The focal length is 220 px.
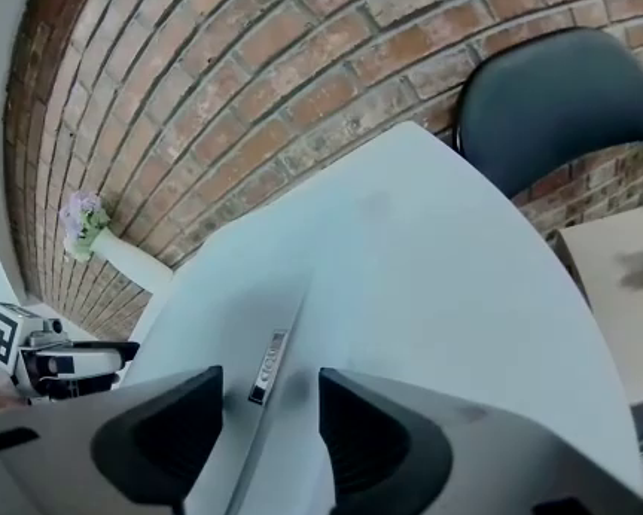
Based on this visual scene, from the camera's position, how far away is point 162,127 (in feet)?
1.04

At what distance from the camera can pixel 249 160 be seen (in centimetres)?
37.7

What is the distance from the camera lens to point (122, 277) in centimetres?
65.4

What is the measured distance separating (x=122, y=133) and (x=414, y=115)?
54.4 centimetres

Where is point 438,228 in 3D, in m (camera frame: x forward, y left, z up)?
(0.181, -0.096, 0.023)

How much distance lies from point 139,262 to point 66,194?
329 mm

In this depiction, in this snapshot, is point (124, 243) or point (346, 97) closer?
point (346, 97)

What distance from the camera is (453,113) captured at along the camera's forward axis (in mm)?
320

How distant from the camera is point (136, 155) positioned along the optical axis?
1.133 feet

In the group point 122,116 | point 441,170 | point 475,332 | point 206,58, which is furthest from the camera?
point 122,116

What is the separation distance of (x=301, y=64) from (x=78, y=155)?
554mm

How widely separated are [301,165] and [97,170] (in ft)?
1.62

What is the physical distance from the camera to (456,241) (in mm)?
165

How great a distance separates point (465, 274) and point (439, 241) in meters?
0.04

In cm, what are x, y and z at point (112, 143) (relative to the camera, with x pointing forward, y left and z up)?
(31.8, 42.9, 25.3)

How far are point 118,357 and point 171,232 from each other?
41.7 cm

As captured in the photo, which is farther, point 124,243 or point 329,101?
point 124,243

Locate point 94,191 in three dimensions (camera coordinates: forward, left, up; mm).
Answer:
(389, 580, 184)

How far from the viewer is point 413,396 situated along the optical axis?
7.6cm

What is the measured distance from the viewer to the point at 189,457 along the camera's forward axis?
6.4 cm

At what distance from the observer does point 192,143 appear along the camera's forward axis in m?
0.35

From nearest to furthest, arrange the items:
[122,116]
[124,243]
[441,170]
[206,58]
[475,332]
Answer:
[475,332]
[441,170]
[206,58]
[122,116]
[124,243]

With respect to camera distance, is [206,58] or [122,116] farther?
[122,116]
